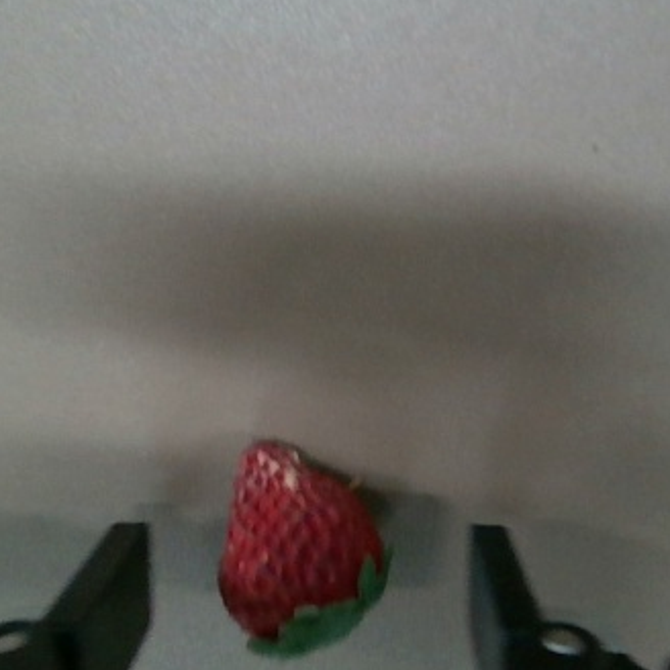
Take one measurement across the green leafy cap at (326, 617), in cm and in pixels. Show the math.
Real size ~ 2.5 cm
Opposite edges: (270, 657), (387, 574)
Size in pixels = sqrt((387 - 270)**2 + (657 - 574)**2) = 143 px
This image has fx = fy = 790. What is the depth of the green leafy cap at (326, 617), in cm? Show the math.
Distance from the camera = focal length * real size / size in pixels = 790 * 2.5 / 143 = 13.8 cm
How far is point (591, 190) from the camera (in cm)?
14.4
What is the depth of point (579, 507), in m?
0.158
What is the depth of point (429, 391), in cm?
15.3
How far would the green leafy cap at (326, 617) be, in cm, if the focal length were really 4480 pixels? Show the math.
Distance from the camera = focal length * real size / size in pixels = 4480 * 2.5 / 143 = 78.3 cm
